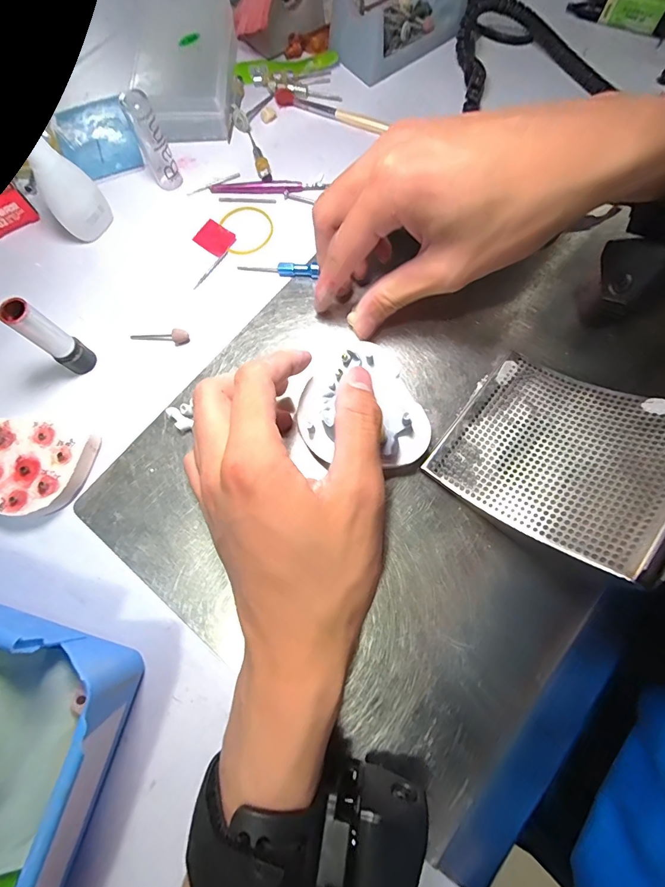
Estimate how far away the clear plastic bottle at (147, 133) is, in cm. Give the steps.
Opposite edges: (130, 89), (171, 190)
Real size across the line of sight ≈ 7.6 cm
Size in pixels = √((171 - 130)² + (190 - 89)²) = 109 px
Focal length ≈ 390 px
Depth = focal length × real size / size in pixels = 390 × 7.6 / 109 = 27.2 cm
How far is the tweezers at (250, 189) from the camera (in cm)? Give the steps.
Opposite edges: (209, 187), (302, 187)
Real size across the line of sight ≈ 7.1 cm
Size in pixels = 302 - 209 = 93 px
Depth = focal length × real size / size in pixels = 390 × 7.1 / 93 = 29.8 cm
